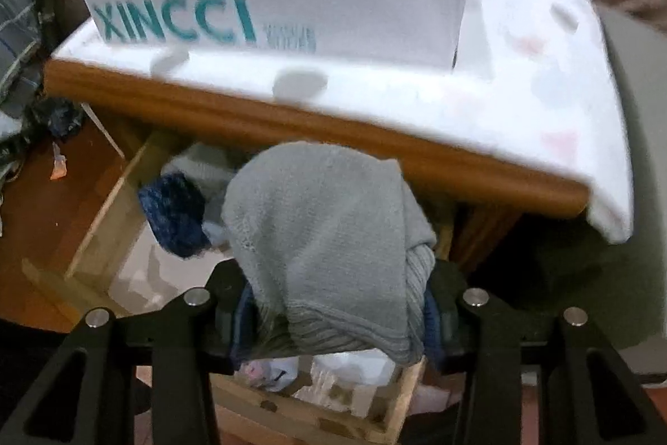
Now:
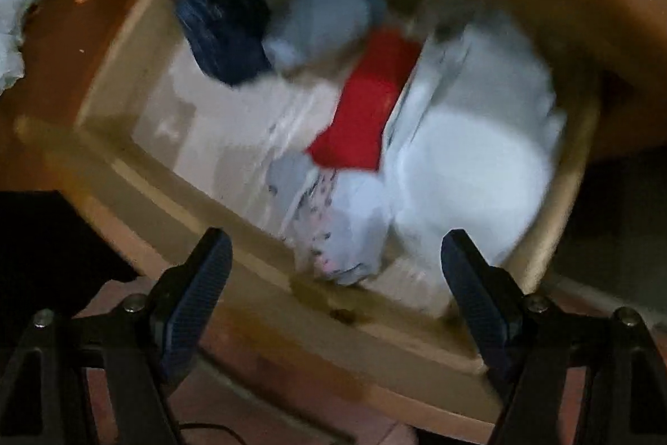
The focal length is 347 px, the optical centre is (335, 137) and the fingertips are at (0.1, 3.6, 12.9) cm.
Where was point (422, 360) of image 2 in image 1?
[345, 436]
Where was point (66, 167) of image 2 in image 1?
[65, 303]
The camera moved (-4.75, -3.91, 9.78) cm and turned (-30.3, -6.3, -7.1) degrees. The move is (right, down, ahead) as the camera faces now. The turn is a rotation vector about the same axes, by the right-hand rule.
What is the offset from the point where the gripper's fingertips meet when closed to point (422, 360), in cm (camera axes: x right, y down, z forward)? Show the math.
Same point in image 1: (345, 436)
Lens distortion: too large to triangulate
Estimated depth ≈ 17.1 cm
Right of the camera ≈ 5.2 cm
Down from the camera ≈ 13.3 cm
From the fingertips = (right, down, depth) − fingertips = (5.2, 13.3, 17.1) − (0.1, 3.6, 12.9) = (5.1, 9.7, 4.2) cm
Between the fingers? no
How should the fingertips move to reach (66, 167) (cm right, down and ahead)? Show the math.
Same point in image 1: (65, 303)
Lens distortion: too large to triangulate
Estimated depth ≈ 17.4 cm
Right of the camera ≈ -17.4 cm
Down from the camera ≈ 2.0 cm
From the fingertips = (right, down, depth) − fingertips = (-17.4, 2.0, 17.4) − (0.1, 3.6, 12.9) = (-17.5, -1.6, 4.5) cm
Between the fingers? no
